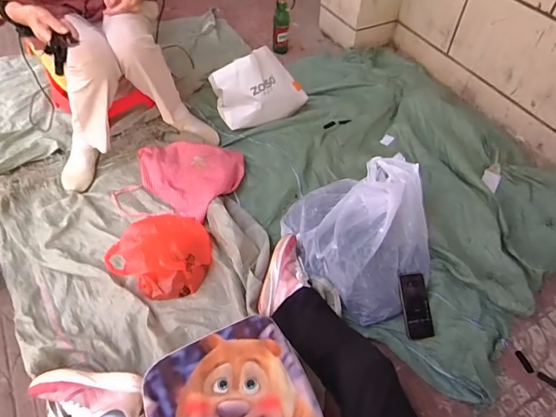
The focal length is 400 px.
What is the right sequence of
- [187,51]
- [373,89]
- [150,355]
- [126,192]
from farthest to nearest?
[187,51] > [373,89] > [126,192] > [150,355]

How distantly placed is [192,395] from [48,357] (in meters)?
0.453

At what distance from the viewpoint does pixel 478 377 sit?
93.1 cm

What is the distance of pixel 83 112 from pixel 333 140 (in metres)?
0.814

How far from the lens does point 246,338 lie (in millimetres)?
750

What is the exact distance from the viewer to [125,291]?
1066 mm

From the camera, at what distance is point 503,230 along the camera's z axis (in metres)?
1.211

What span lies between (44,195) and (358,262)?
999 mm

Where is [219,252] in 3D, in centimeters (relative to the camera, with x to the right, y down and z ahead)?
(-16.5, 12.6, 114.7)

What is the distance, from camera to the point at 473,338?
3.227 feet

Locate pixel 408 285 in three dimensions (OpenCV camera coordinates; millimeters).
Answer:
(346, 206, 1037)

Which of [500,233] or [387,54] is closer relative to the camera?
[500,233]

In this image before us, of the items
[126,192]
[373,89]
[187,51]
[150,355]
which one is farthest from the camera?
[187,51]

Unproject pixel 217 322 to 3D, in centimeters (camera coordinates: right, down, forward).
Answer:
(-15.7, 29.8, 104.6)

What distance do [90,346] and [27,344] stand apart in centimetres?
13.4

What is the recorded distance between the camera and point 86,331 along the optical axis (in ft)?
3.360

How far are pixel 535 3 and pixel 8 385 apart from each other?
193.4 cm

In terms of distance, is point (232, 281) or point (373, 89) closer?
point (232, 281)

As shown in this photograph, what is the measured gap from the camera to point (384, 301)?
3.324 ft

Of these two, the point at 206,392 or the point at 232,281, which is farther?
the point at 232,281

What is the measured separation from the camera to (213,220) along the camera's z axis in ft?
3.821

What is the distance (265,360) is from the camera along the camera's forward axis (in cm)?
72.5

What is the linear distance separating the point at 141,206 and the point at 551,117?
1506 millimetres
